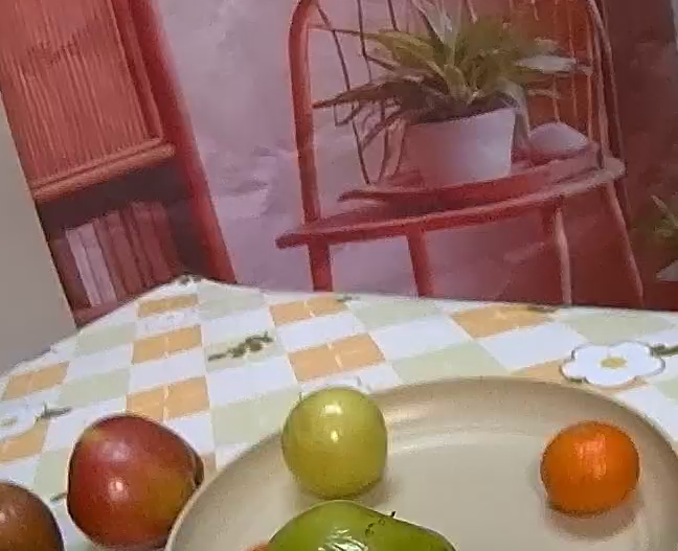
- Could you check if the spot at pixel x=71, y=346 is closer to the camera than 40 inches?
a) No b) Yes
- b
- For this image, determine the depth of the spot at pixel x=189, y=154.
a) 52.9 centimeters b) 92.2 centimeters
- b
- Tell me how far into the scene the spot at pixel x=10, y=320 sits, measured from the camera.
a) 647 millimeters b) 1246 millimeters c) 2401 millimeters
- b
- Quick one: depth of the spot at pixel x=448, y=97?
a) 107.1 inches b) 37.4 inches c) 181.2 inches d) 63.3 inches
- b
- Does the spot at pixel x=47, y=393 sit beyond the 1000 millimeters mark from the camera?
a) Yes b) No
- b
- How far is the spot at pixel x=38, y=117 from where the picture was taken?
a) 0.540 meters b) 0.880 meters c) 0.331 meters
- b
